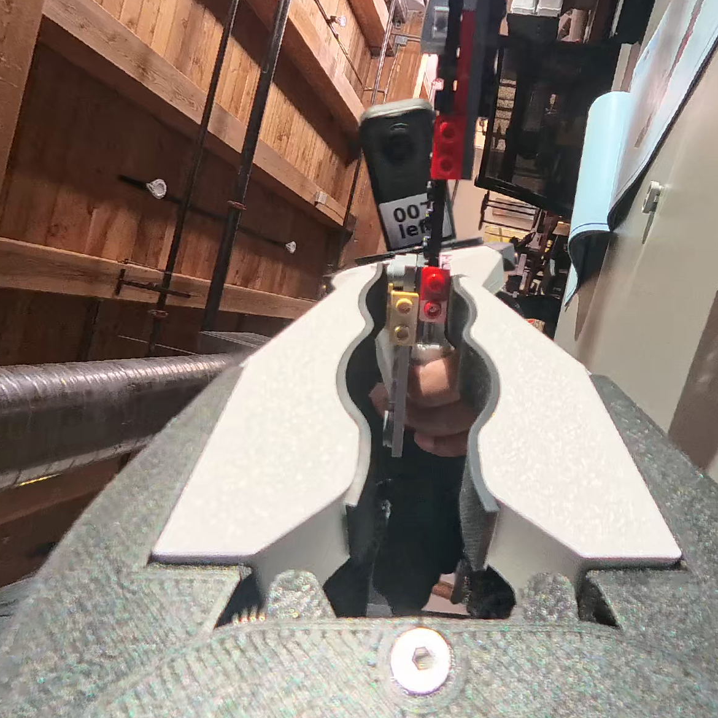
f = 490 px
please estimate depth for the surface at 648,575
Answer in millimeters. Depth: 61 mm.
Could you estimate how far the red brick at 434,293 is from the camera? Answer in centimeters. 13.8 cm or so.
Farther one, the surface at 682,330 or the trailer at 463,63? the surface at 682,330
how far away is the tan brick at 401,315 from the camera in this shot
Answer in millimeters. 142 mm, roughly.
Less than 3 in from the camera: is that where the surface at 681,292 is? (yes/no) no
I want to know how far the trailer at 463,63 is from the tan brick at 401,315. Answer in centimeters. Just about 6.8 cm.
